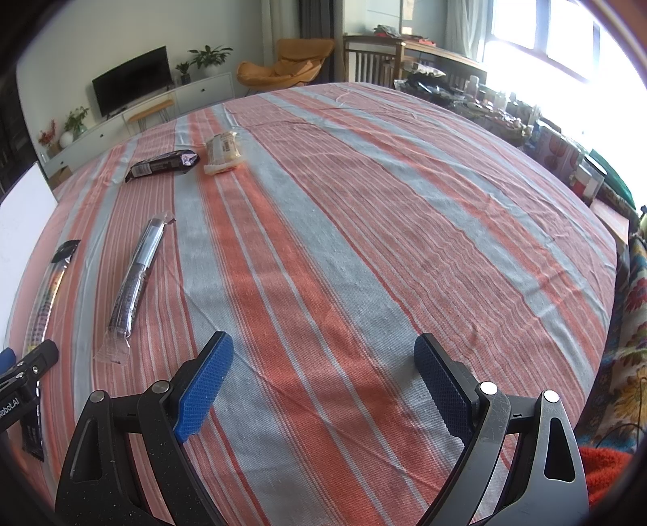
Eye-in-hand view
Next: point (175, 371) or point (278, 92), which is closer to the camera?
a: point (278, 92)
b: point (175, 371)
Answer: b
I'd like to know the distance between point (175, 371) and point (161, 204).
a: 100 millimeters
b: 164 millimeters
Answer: b
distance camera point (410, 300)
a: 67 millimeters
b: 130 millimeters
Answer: b
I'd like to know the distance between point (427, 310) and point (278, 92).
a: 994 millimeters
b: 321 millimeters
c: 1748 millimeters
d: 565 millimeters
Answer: d
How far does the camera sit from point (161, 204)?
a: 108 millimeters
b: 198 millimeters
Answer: b
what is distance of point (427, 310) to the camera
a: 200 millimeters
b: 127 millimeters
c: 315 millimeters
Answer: b
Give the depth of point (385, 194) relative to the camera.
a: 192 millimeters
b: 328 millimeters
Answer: a
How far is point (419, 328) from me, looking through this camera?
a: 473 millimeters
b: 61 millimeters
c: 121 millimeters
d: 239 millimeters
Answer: c
